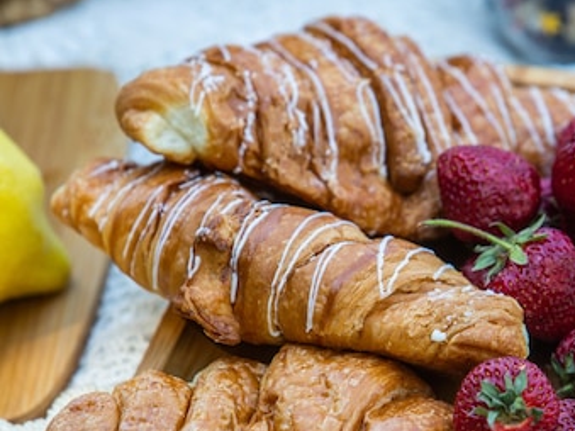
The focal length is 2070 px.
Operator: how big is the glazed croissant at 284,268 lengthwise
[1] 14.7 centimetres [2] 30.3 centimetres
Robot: [1]
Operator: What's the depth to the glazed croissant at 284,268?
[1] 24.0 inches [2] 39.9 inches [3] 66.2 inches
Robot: [1]
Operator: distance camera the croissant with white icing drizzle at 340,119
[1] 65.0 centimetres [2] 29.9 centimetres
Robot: [1]
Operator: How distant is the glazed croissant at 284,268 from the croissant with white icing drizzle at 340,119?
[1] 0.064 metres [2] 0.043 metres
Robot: [1]
